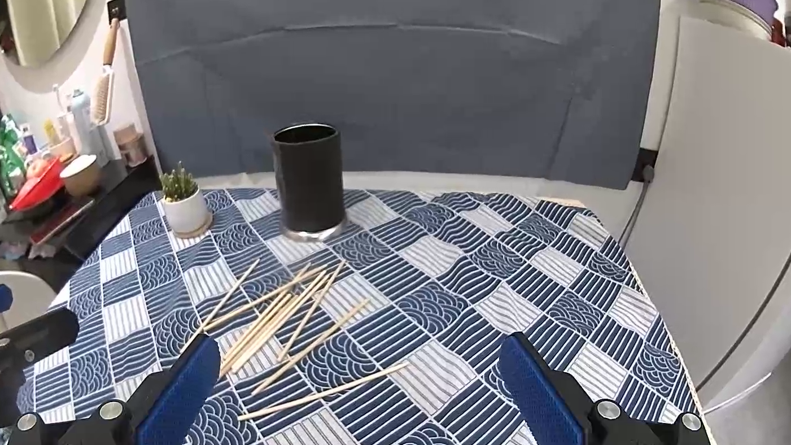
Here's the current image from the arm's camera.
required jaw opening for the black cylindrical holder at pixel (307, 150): 99 millimeters.
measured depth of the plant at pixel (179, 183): 535 millimeters.
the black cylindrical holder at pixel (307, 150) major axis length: 188 millimeters.
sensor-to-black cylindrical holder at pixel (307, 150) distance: 466 millimeters.
